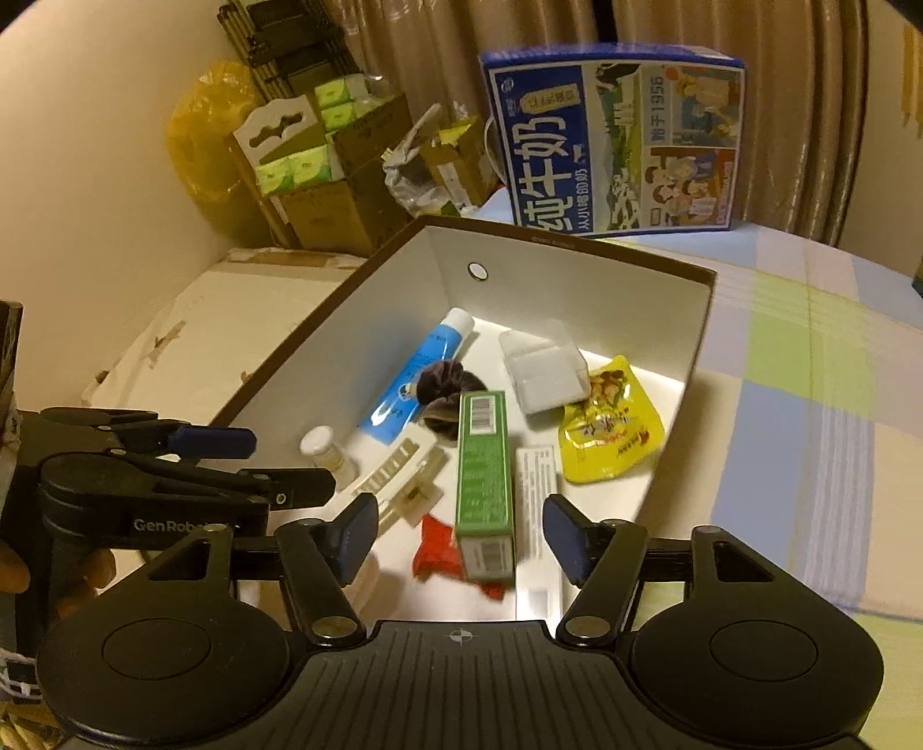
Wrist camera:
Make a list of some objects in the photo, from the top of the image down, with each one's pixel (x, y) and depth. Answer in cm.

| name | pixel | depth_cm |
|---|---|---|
| green box | [340, 90] | 102.4 |
| green box | [335, 118] | 109.7 |
| yellow plastic bag | [199, 128] | 94.4 |
| blue milk carton box | [598, 139] | 36.5 |
| green box | [319, 165] | 87.9 |
| green box | [274, 177] | 93.7 |
| open white box | [612, 300] | 30.3 |
| clear plastic container | [547, 371] | 35.0 |
| dark scrunchie | [440, 386] | 33.0 |
| blue tube | [398, 405] | 36.4 |
| yellow snack packet | [602, 435] | 29.7 |
| small white bottle | [318, 445] | 31.2 |
| white plastic clip | [403, 486] | 29.2 |
| green box | [484, 534] | 20.8 |
| red packet | [436, 552] | 26.5 |
| white box | [540, 580] | 22.1 |

